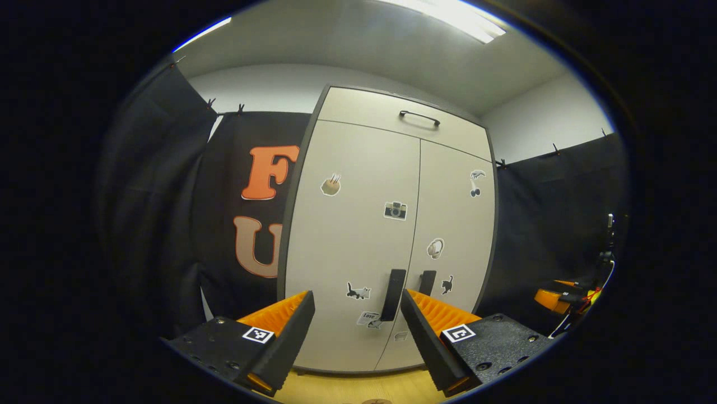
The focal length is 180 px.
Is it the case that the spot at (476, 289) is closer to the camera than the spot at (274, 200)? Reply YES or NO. YES
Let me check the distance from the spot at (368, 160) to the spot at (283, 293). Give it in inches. 14.7 inches
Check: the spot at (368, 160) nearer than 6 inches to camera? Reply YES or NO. NO
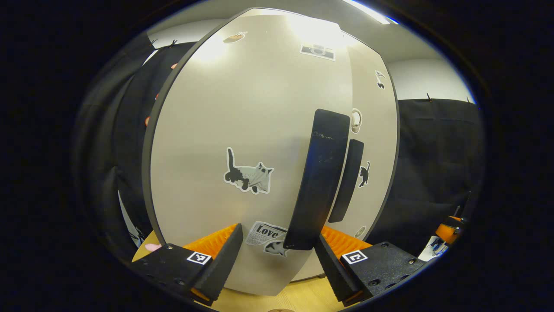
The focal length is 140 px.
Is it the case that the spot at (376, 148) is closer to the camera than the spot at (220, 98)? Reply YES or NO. NO
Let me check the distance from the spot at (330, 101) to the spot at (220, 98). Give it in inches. 5.1 inches
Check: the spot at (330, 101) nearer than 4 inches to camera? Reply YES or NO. NO
